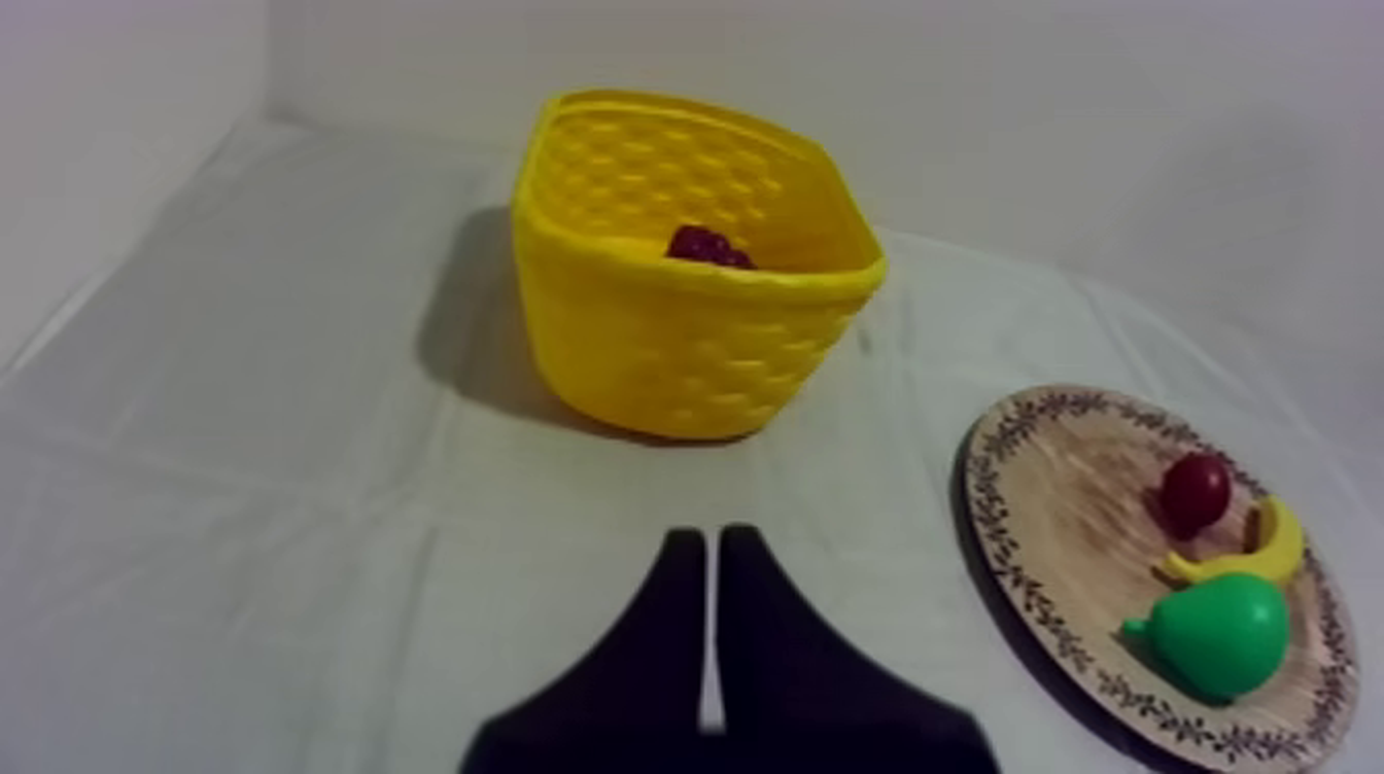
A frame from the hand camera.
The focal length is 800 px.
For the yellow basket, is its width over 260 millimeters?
no
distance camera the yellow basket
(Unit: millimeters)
375
